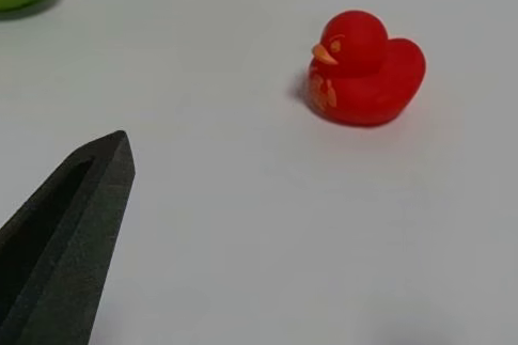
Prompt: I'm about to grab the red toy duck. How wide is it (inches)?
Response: 1.7 in.

